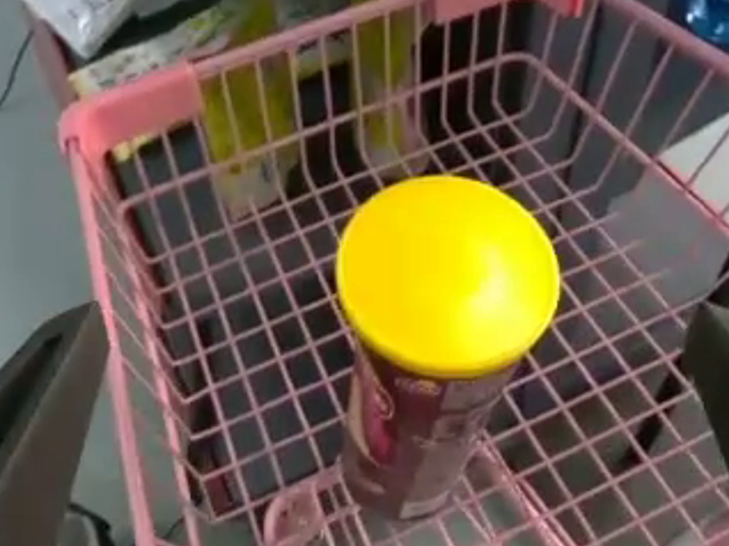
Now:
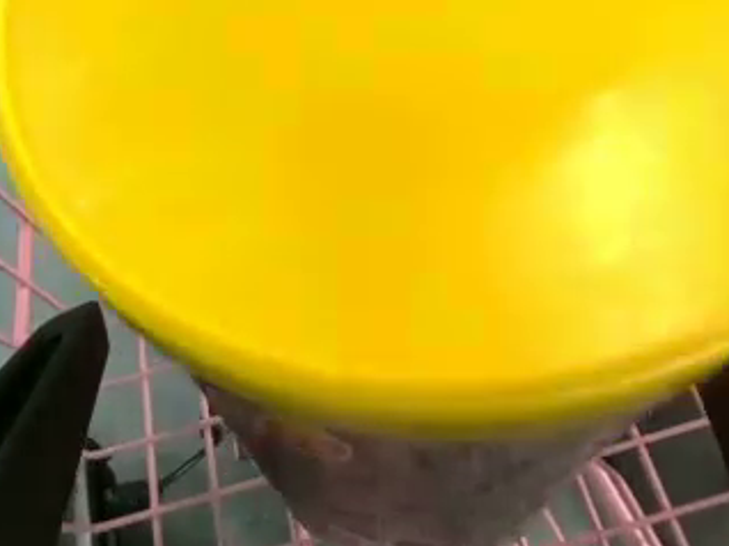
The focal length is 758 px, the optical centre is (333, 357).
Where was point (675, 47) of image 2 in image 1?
[512, 277]
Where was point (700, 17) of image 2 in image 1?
[517, 269]
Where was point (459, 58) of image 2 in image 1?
[462, 285]
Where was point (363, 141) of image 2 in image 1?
[443, 308]
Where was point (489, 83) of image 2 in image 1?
[470, 291]
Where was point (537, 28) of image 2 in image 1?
[479, 276]
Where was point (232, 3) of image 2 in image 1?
[401, 275]
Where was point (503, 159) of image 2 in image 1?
[476, 309]
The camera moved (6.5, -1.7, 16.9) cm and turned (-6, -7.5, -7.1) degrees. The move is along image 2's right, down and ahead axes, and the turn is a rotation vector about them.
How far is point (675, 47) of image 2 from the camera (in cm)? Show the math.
Same point in image 1: (512, 277)
Lens distortion: small
Corrected for the turn = (512, 277) rotated by (6, 7.5, 7.1) degrees = (639, 221)
Shift in y = 221 - 47 = 174 px
Pixels from centre = 221 - 357 = -136 px
Depth = (focal length * move down - pixels from centre * move ahead) / shift = (758 * (-1.7) - (-136) * 16.9) / 174 = (-1288.6 - (-2298.4)) / 174 = 1009.8 / 174 = 5.8 cm
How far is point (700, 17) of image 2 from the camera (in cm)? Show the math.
Same point in image 1: (517, 269)
Lens distortion: small
Corrected for the turn = (517, 269) rotated by (6, 7.5, 7.1) degrees = (645, 213)
Shift in y = 213 - 17 = 196 px
Pixels from centre = 213 - 357 = -144 px
Depth = (focal length * move down - pixels from centre * move ahead) / shift = (758 * (-1.7) - (-144) * 16.9) / 196 = (-1288.6 - (-2433.6)) / 196 = 1145 / 196 = 5.8 cm
